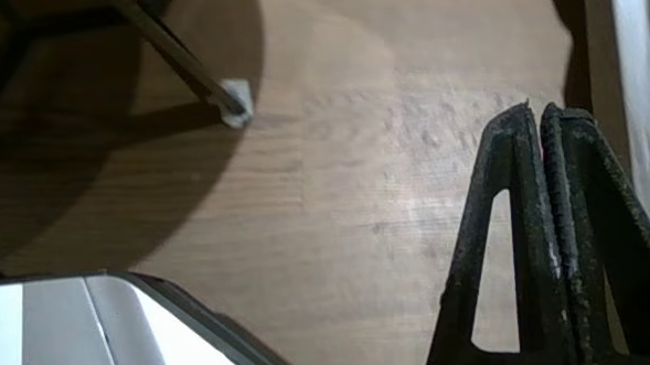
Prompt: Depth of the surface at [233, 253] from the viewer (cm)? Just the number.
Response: 81.4

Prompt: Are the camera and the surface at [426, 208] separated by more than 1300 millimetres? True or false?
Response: False

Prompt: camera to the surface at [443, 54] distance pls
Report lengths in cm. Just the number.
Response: 81.9

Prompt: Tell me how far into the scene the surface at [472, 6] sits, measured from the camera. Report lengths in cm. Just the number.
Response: 82.7

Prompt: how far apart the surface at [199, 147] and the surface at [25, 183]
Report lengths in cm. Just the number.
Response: 20.0

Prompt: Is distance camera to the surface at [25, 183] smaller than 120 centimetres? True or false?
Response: True

